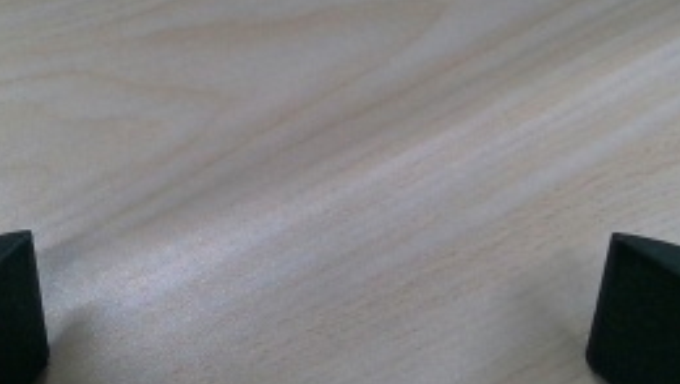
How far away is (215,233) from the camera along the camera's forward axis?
0.147 metres

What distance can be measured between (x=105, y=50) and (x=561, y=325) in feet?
0.491

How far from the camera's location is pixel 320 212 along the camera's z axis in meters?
0.155

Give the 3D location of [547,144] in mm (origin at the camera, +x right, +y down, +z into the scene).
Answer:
(60, -14, 177)

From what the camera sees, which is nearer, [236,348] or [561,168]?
[236,348]

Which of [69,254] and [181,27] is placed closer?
[69,254]

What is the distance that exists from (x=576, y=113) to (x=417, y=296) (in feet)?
0.271

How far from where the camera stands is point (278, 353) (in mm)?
131

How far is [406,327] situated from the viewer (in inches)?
5.49

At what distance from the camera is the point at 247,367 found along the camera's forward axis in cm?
12.9

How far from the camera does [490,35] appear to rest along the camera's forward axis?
199 millimetres

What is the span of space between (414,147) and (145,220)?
0.262 ft

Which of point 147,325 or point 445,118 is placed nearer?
point 147,325

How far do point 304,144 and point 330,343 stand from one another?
0.060 m

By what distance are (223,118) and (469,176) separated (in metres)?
0.073

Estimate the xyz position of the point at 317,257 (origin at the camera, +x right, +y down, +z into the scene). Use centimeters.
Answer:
(-0.6, 1.7, 14.8)

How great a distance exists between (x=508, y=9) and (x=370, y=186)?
90 mm

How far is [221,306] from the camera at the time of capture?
133 millimetres

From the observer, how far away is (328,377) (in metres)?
0.130

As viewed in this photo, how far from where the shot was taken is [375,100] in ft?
0.586

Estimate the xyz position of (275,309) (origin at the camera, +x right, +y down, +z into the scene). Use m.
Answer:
(-0.016, 0.029, 0.138)
